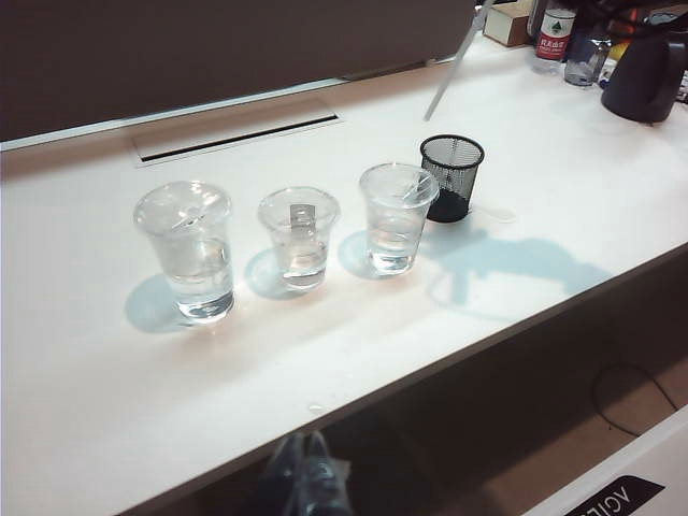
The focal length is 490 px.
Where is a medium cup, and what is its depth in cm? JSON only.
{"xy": [396, 215], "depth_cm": 58.2}
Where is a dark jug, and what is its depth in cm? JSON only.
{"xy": [646, 74], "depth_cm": 94.4}
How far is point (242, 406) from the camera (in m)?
0.50
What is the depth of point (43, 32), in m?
0.76
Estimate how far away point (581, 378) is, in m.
1.33
